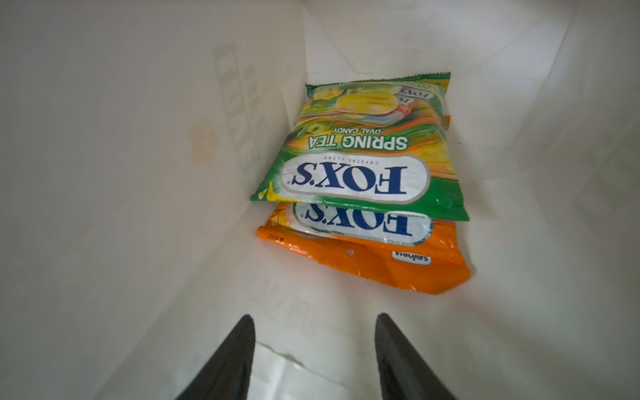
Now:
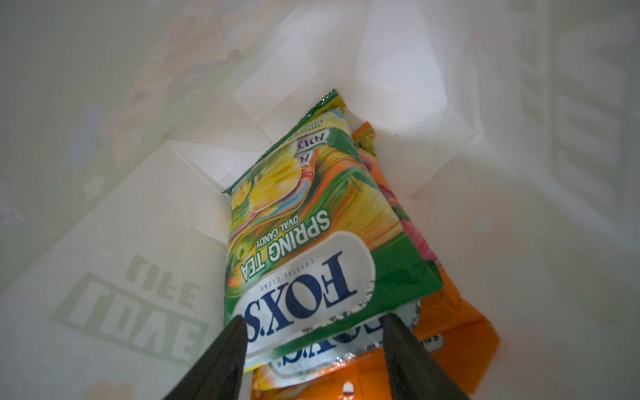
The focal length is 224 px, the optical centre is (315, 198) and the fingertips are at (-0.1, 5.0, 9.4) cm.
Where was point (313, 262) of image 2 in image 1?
[377, 163]
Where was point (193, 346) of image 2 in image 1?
[249, 161]
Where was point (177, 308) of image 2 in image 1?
[253, 127]
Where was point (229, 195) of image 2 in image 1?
[309, 89]
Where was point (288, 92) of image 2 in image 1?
[417, 46]
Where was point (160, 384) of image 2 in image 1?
[229, 163]
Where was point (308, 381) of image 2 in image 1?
[319, 236]
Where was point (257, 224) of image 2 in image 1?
[339, 118]
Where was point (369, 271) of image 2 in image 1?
[423, 186]
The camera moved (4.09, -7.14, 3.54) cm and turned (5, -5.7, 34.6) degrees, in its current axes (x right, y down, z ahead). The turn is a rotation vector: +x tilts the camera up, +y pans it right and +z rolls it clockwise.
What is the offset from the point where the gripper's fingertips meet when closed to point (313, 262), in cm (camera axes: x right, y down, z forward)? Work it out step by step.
In image 1: (377, 163)
Lens distortion: small
With the camera's turn undone = (377, 163) rotated by (-5, 5.7, -34.6) degrees = (373, 145)
Shift in y = 145 - 262 = -117 px
Pixels from centre = 145 - 198 = -53 px
Depth = (focal length · move down - pixels from centre · move ahead) / shift = (224 · (-7.14) - (-53) · 3.54) / (-117) = (-1599.36 - (-187.62)) / (-117) = -1411.74 / (-117) = 12.1 cm
Right of the camera ≈ -0.1 cm
Down from the camera ≈ 3.2 cm
Offset = (right, down, depth) - fingertips = (-0.1, 3.2, 12.1) - (-0.1, 5.0, 9.4) = (0.0, -1.8, 2.7) cm
Between the fingers? no
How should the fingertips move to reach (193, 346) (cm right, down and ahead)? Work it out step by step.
In image 1: (249, 161)
Lens distortion: small, but non-square pixels can throw off triangulation
Estimated depth ≈ 14.1 cm
Right of the camera ≈ -7.7 cm
Down from the camera ≈ 8.7 cm
Offset = (right, down, depth) - fingertips = (-7.7, 8.7, 14.1) - (-0.1, 5.0, 9.4) = (-7.6, 3.7, 4.7) cm
Between the fingers? no
